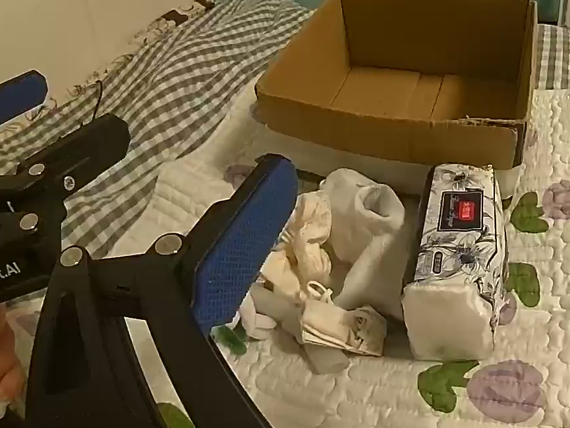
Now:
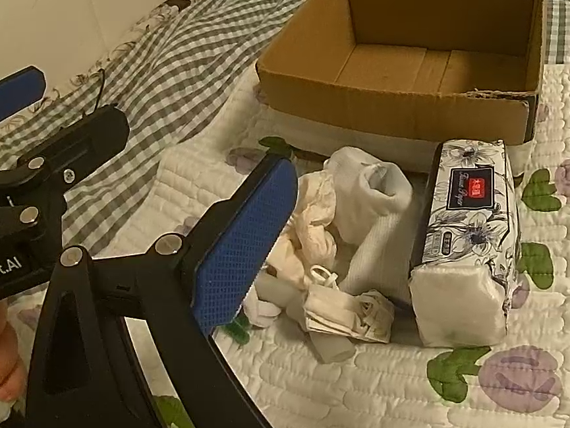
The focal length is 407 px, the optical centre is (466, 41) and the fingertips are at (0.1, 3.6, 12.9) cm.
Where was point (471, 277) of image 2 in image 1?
[460, 295]
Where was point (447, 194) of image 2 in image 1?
[438, 217]
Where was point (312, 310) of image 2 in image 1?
[308, 323]
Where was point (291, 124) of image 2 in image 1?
[288, 144]
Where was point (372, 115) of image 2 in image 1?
[367, 138]
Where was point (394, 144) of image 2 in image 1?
[388, 166]
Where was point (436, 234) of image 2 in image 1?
[428, 254]
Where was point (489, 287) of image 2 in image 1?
[477, 305]
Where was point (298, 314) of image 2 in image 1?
[294, 327]
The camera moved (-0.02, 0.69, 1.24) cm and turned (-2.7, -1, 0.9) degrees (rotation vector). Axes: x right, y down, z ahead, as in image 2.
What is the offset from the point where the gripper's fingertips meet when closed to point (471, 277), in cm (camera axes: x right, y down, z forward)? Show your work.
In image 1: (460, 295)
Lens distortion: too large to triangulate
Depth by eye ≈ 16.8 cm
Right of the camera ≈ 0.2 cm
Down from the camera ≈ 11.1 cm
Offset = (right, down, depth) - fingertips = (0.2, 11.1, 16.8) - (0.1, 3.6, 12.9) = (0.1, 7.5, 3.9) cm
If I closed now, would that point be between the fingertips? no
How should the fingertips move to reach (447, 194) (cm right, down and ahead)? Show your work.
In image 1: (438, 217)
Lens distortion: too large to triangulate
Depth by eye ≈ 21.9 cm
Right of the camera ≈ -1.1 cm
Down from the camera ≈ 8.7 cm
Offset = (right, down, depth) - fingertips = (-1.1, 8.7, 21.9) - (0.1, 3.6, 12.9) = (-1.2, 5.1, 9.0) cm
If I closed now, would that point be between the fingertips? no
